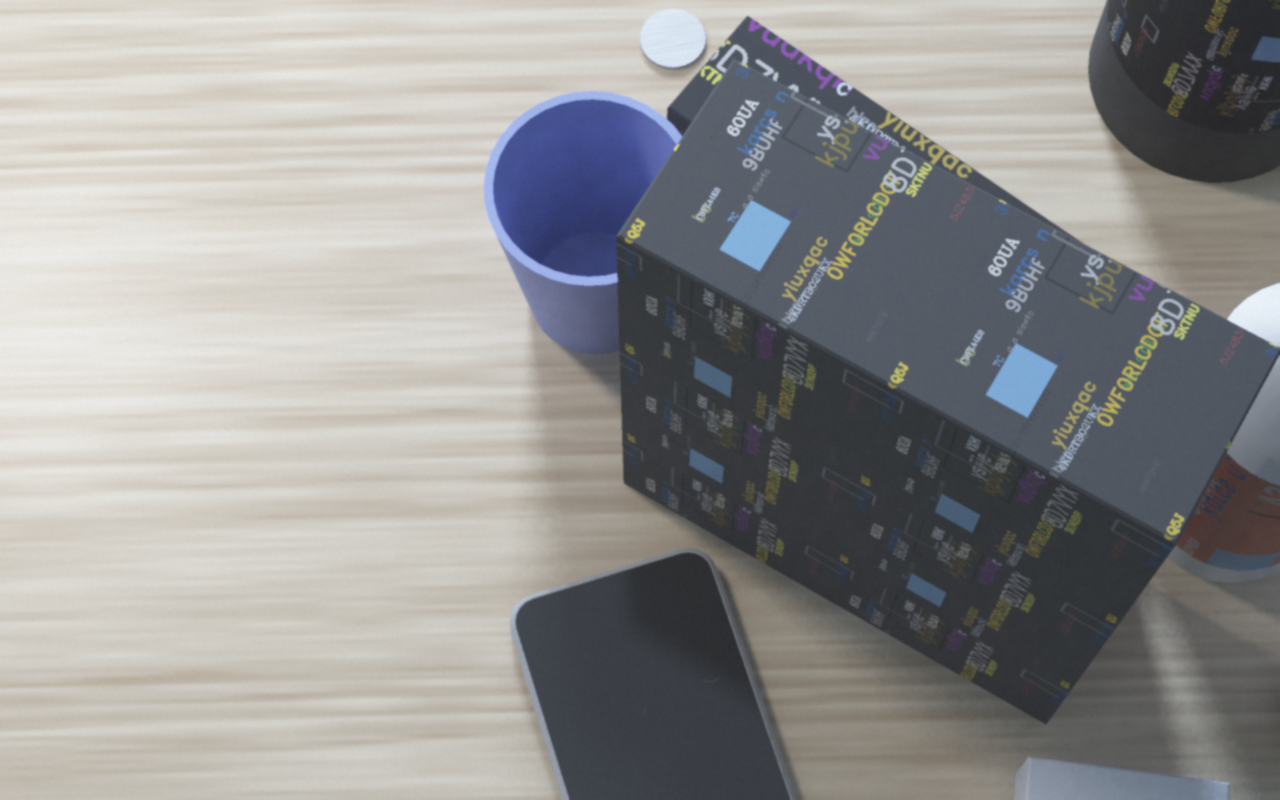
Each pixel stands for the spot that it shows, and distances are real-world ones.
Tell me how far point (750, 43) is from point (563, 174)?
0.086 meters

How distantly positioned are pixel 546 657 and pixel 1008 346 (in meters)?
0.240

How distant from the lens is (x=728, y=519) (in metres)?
0.793

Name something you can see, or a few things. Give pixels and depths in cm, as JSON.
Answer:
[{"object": "cup", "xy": [573, 206], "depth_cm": 83.6}]

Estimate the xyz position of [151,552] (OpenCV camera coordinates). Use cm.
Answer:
(-16.8, 5.2, 81.7)

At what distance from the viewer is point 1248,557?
78.3cm

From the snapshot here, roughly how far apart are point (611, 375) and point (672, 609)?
9.0cm

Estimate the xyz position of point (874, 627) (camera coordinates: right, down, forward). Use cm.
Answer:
(8.0, 7.7, 80.7)

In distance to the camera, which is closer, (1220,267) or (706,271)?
(706,271)

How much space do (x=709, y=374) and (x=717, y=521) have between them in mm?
130

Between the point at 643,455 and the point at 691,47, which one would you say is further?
the point at 691,47

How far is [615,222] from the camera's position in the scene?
84.6 centimetres

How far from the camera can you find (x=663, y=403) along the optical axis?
2.382ft

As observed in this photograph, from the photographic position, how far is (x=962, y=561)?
2.295 ft

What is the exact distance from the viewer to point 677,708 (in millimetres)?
789

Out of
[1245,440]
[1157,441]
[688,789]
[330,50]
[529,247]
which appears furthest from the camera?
[330,50]

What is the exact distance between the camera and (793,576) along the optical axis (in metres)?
0.808

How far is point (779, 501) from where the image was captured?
2.447ft
